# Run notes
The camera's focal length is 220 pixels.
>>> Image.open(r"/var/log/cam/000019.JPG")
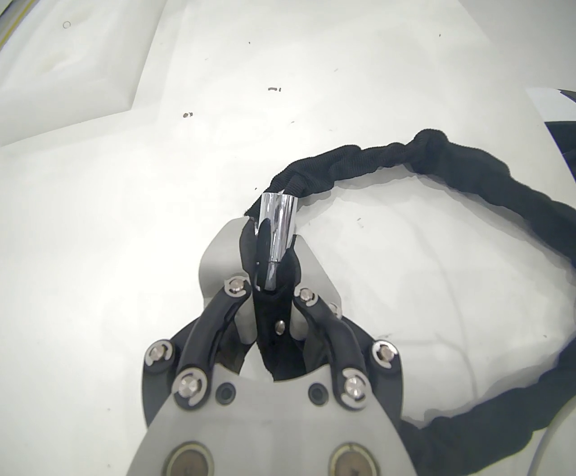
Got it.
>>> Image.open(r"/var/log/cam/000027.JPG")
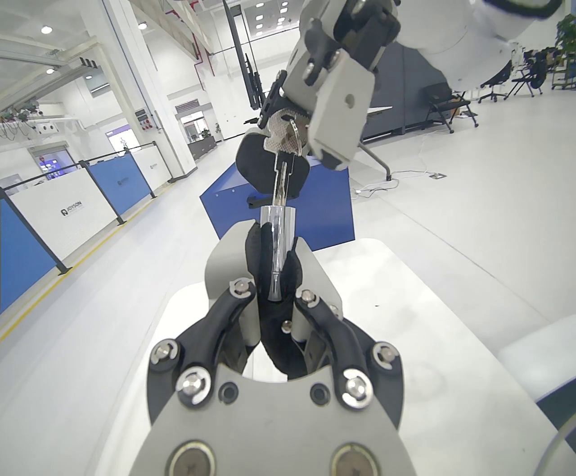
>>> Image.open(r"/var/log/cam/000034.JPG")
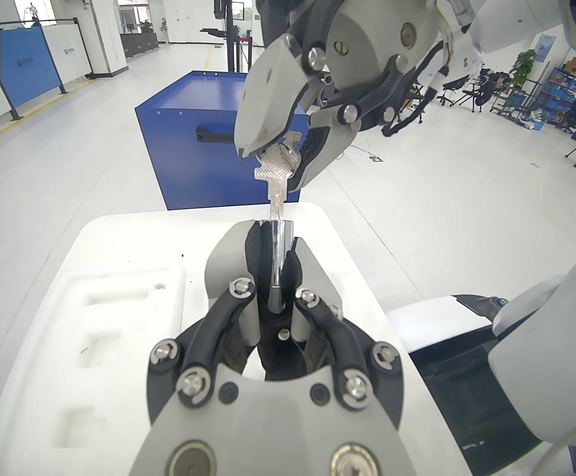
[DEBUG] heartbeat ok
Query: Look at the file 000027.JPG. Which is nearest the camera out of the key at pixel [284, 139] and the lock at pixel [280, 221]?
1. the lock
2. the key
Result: 1. the lock
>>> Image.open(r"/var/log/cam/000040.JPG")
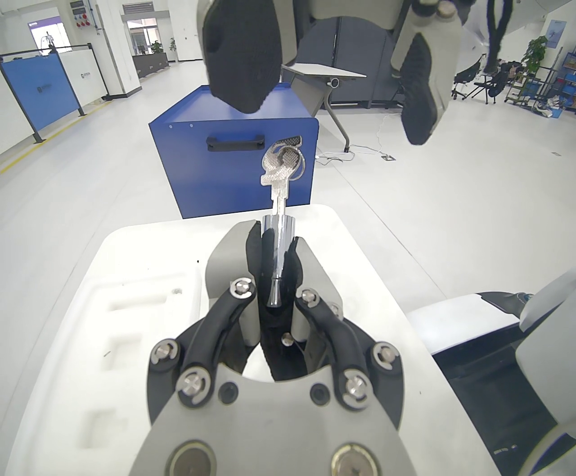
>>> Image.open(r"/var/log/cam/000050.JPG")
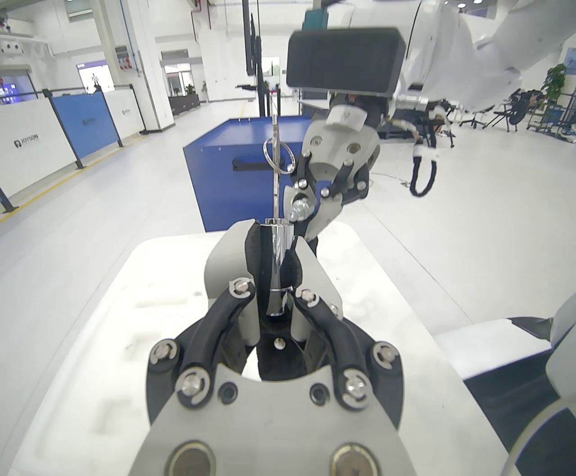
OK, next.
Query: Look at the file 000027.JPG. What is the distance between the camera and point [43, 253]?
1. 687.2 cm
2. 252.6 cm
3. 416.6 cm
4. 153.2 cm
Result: 2. 252.6 cm
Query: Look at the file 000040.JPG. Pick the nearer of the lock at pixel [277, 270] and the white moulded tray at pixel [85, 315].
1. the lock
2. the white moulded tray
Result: 1. the lock
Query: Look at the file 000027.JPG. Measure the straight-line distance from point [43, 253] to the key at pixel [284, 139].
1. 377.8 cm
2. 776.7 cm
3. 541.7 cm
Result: 1. 377.8 cm
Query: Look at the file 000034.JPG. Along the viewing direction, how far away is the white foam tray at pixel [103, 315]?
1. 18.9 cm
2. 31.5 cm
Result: 2. 31.5 cm
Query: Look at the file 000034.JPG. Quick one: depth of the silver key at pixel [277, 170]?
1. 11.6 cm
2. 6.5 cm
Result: 1. 11.6 cm
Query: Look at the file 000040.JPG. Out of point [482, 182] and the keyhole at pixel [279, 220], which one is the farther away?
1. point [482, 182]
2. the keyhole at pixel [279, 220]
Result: 1. point [482, 182]
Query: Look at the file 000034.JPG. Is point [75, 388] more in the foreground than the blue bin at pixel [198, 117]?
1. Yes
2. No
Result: 1. Yes
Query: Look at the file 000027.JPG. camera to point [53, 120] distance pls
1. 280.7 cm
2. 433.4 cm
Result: 2. 433.4 cm
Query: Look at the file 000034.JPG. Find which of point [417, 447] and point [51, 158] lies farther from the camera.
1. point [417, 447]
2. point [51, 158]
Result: 2. point [51, 158]
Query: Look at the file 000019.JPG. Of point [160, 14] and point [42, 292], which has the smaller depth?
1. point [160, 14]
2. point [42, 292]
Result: 2. point [42, 292]
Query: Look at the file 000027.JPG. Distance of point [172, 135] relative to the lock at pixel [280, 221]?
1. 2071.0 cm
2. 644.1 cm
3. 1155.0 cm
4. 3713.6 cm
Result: 2. 644.1 cm
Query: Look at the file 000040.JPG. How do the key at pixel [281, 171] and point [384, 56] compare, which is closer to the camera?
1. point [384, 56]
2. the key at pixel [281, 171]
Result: 2. the key at pixel [281, 171]
